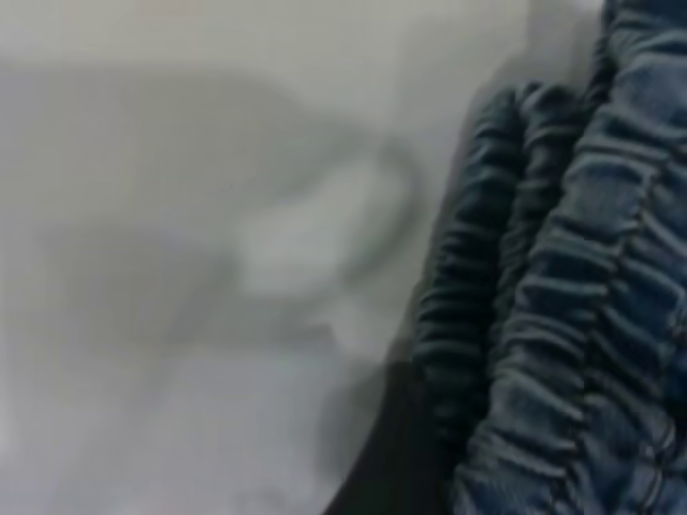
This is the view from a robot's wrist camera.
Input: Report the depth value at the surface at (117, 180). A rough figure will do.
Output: 12 centimetres
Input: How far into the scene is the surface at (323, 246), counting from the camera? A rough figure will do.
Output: 14 centimetres
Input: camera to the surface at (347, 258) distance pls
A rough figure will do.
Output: 14 centimetres
